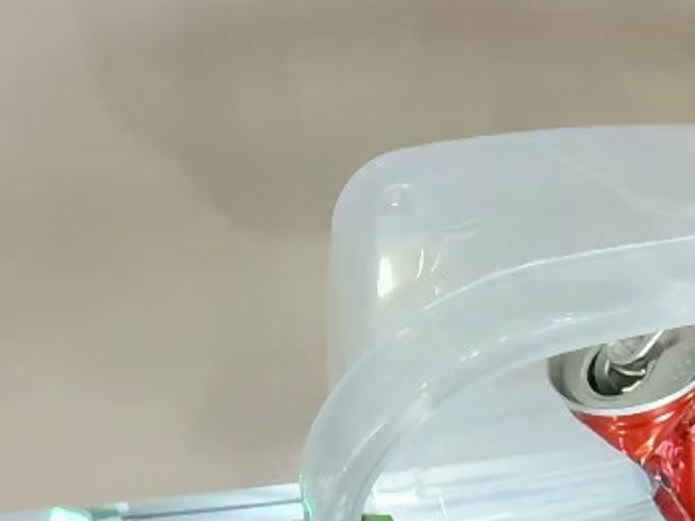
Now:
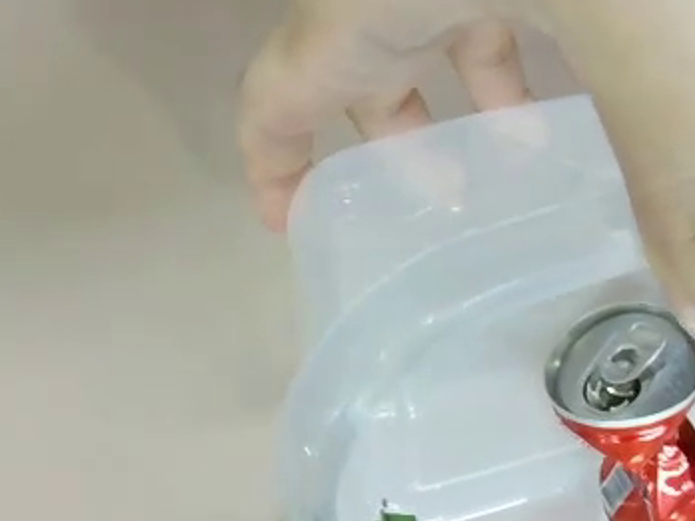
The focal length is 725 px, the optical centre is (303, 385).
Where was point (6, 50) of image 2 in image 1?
out of view
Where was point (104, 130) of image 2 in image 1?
out of view
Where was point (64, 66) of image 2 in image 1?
out of view
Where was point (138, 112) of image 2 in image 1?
out of view
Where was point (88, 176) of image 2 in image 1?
out of view
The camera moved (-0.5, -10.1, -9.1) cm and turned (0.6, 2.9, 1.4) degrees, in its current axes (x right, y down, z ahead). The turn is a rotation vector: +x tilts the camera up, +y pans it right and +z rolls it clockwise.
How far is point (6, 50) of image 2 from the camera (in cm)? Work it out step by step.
Same point in image 1: out of view, so can't triangulate
Depth by eye: about 25.6 cm
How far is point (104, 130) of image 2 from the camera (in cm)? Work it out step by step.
Same point in image 1: out of view, so can't triangulate
Depth by eye: about 28.6 cm
